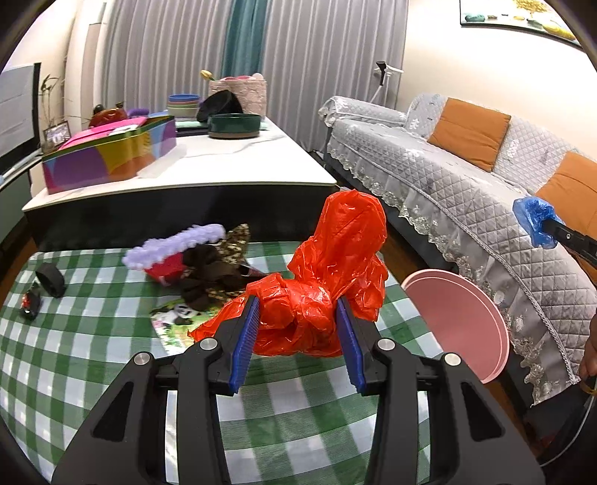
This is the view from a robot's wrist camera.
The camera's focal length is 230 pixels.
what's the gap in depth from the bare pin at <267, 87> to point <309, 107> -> I can't tell, because I don't see any bare pin.
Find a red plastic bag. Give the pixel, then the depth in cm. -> <336, 261>, 11.7 cm
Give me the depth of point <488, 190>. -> 49.6 cm
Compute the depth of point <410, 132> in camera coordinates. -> 151.1 cm
